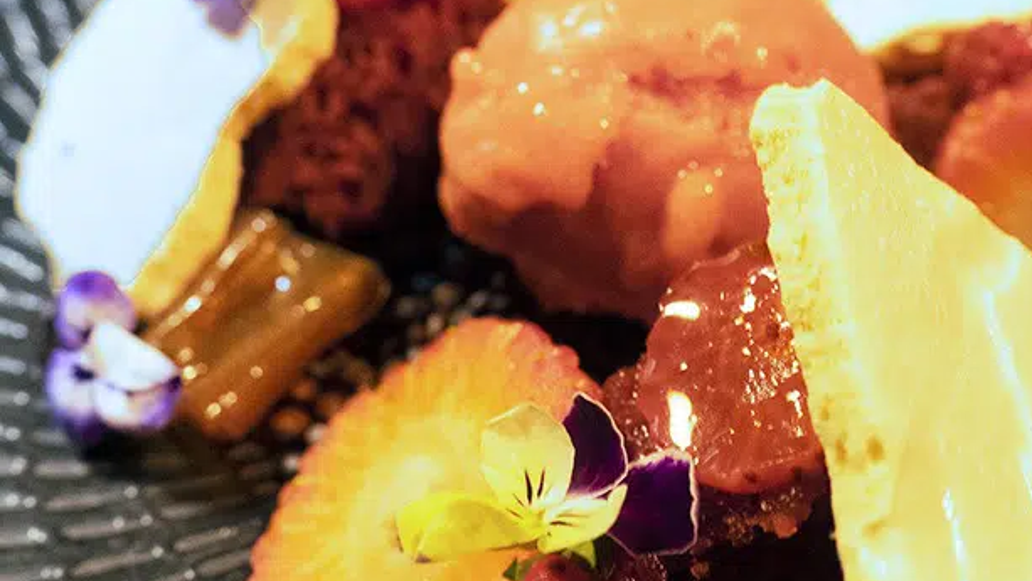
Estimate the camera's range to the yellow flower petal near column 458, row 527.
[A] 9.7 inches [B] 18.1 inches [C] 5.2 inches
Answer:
C
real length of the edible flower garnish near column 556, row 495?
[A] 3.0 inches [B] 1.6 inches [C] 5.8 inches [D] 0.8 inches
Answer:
D
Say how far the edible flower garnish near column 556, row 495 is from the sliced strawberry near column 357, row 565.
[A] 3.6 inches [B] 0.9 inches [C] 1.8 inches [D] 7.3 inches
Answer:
B
